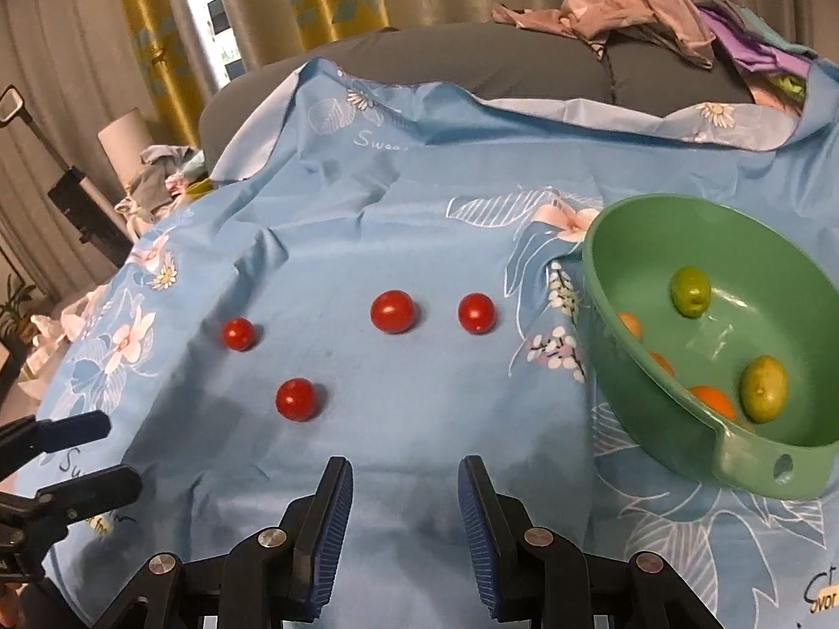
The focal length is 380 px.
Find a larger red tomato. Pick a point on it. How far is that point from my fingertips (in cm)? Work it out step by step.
Where the fingertips would meet: at (411, 473), depth ≈ 12.9 cm
Larger red tomato: at (391, 312), depth ≈ 26.0 cm
Forward = object depth - fingertip depth = 26.0 - 12.9 = 13.1 cm
Right of the fingertips ≈ -1.3 cm
Down from the fingertips ≈ -7.6 cm
Straight-line distance = √(forward² + right² + down²) = √(13.1² + (-1.3)² + (-7.6)²) = 15.2 cm
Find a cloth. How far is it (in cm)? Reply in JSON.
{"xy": [367, 187], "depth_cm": 39.0}
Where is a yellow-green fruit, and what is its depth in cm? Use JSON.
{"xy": [688, 287], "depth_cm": 21.6}
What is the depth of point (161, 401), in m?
0.238
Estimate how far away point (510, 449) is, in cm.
18.8
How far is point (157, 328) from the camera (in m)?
0.342
